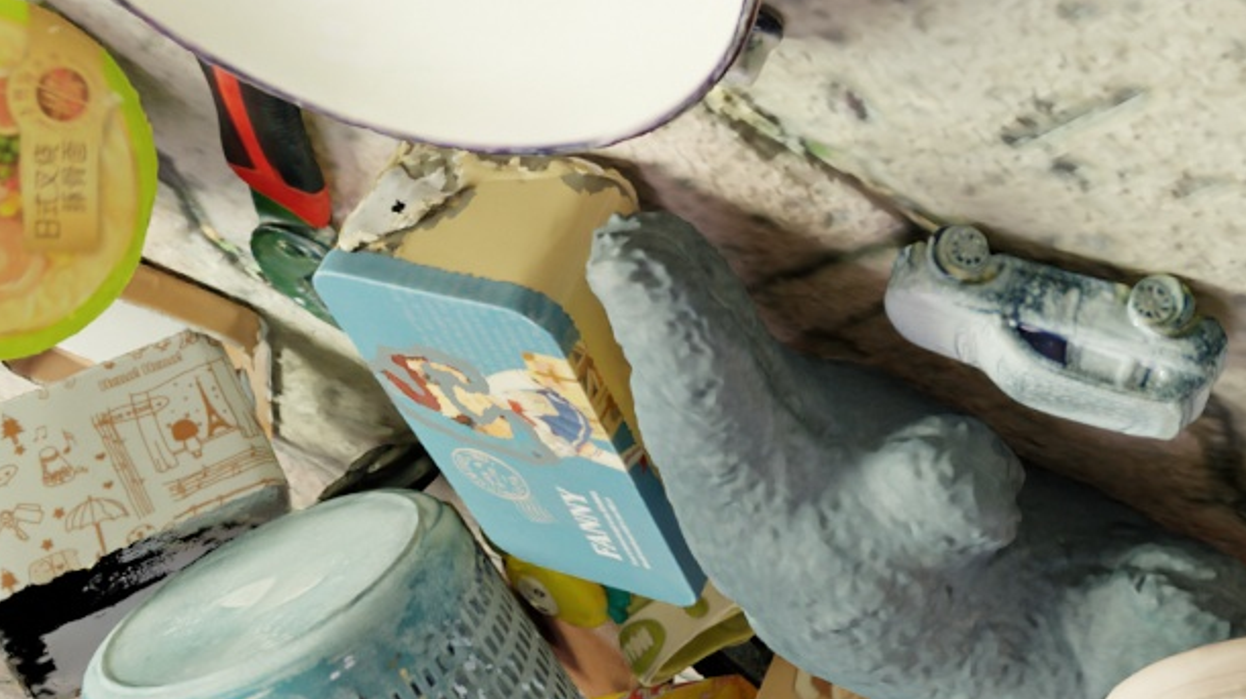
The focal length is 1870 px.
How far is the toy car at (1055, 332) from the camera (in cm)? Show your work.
Opposite edges: (884, 291), (1220, 375)
Actual span ≈ 9.1 cm
Span in pixels = √((1220 − 884)² + (375 − 291)²) = 346 px
Depth = focal length × actual span ÷ span in pixels = 1870 × 9.1 ÷ 346 = 49.2 cm
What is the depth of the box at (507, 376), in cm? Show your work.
Opposite edges: (554, 157), (556, 572)
Actual span ≈ 13.2 cm
Span in pixels = √((556 − 554)² + (572 − 157)²) = 415 px
Depth = focal length × actual span ÷ span in pixels = 1870 × 13.2 ÷ 415 = 59.5 cm
